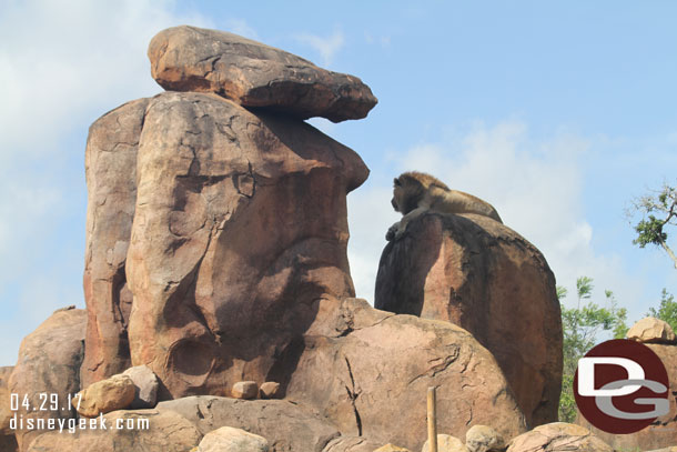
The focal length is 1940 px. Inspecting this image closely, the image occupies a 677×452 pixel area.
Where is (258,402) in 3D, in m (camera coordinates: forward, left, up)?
(15.75, 0.65, -1.43)

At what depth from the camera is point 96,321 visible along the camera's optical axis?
58.4 feet

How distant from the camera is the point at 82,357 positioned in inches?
721

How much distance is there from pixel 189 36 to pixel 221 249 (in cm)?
276

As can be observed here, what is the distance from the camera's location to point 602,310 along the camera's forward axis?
47187 mm

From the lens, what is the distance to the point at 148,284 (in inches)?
640

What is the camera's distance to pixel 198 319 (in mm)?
16406

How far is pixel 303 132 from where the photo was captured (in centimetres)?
1841

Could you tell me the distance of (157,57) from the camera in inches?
743

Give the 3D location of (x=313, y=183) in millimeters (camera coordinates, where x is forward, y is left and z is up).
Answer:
(18016, 232, 392)

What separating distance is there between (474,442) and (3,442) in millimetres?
6491

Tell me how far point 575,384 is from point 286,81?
6813 millimetres

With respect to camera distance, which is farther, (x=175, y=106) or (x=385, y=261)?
(x=385, y=261)

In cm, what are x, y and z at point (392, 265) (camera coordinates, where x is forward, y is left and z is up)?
(2112, -59, -44)

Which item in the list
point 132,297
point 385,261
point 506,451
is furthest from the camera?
point 385,261

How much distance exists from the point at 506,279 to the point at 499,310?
0.39 meters

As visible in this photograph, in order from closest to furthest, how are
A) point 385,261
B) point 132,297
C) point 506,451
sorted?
point 506,451 < point 132,297 < point 385,261

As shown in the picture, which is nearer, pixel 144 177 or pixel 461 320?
pixel 144 177

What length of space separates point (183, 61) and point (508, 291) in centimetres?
515

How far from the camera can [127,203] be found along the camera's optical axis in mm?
17906

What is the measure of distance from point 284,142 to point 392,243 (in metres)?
4.05

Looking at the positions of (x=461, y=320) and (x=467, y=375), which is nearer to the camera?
(x=467, y=375)

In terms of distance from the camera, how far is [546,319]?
22.4 meters
